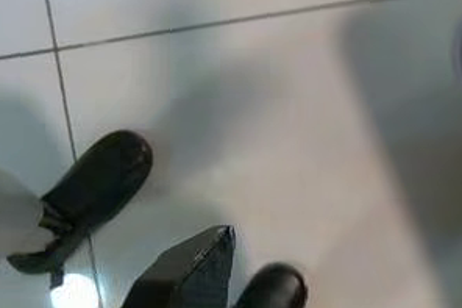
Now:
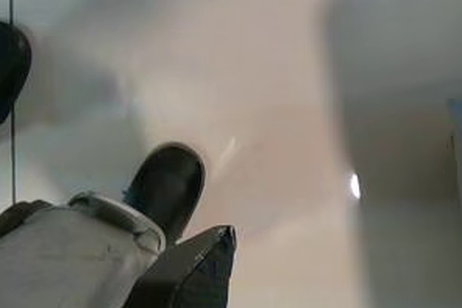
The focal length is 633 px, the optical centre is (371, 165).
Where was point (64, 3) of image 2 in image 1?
[109, 86]
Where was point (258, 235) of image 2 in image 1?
[323, 264]
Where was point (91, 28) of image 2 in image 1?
[136, 102]
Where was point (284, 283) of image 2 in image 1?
out of view
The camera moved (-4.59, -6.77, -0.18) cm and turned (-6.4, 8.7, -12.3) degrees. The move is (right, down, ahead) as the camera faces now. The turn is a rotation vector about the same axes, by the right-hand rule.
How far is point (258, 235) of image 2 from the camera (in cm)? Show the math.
Same point in image 1: (323, 264)
Lens distortion: small
Corrected for the turn = (323, 264) rotated by (6.4, -8.7, 12.3) degrees = (213, 171)
Disparity in y = 171 - 235 = -64 px
Pixels from centre = 171 - 165 = 6 px
Depth = (focal length * move down - pixels from centre * move ahead) / disparity = (633 * (-6.77) - 6 * (-0.18)) / (-64) = (-4285.41 - (-1.08)) / (-64) = -4284.33 / (-64) = 66.9 cm
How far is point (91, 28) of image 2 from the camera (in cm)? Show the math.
Same point in image 1: (136, 102)
Lens distortion: small
Corrected for the turn = (136, 102) rotated by (6.4, -8.7, 12.3) degrees = (42, -42)
Disparity in y = -42 - 28 = -70 px
Pixels from centre = -42 - 165 = -207 px
Depth = (focal length * move down - pixels from centre * move ahead) / disparity = (633 * (-6.77) - (-207) * (-0.18)) / (-70) = (-4285.41 - 37.26) / (-70) = -4322.67 / (-70) = 61.8 cm
